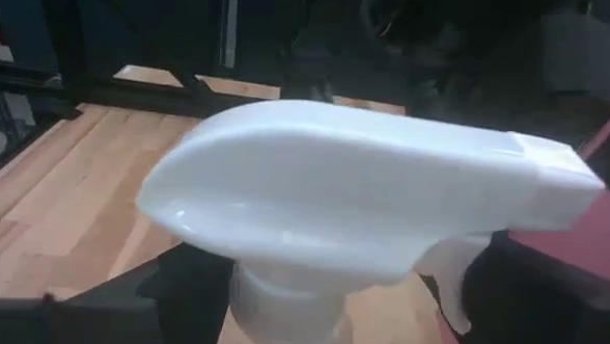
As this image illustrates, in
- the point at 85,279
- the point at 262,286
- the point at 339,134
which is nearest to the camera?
the point at 339,134

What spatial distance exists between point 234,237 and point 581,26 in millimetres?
164

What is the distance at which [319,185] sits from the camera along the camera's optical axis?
0.064 m

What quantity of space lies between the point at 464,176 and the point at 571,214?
1.03 inches

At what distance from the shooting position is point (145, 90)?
1.953 ft

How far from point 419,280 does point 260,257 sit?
362 millimetres

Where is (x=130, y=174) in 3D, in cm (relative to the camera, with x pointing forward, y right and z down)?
(44.9, -23.2, 0.3)

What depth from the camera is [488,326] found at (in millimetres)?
82

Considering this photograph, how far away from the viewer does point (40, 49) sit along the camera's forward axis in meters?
1.364

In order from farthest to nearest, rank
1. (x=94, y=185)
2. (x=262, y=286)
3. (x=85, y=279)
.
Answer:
(x=94, y=185) > (x=85, y=279) > (x=262, y=286)

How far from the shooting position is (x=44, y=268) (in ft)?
1.055

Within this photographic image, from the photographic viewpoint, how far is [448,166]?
2.38 inches

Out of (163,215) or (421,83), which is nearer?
(163,215)

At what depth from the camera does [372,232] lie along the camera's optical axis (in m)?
0.068

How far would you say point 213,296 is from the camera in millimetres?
82

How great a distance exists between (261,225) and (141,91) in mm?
614

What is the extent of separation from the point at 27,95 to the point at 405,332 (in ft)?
2.189

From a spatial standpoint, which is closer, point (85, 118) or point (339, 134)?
point (339, 134)

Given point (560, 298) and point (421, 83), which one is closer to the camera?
point (560, 298)

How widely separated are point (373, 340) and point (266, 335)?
0.267 metres

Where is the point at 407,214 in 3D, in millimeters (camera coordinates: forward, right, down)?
(66, 20, 8)

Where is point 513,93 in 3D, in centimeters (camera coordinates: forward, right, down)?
(15.5, 9.8, -3.7)

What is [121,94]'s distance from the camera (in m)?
0.577
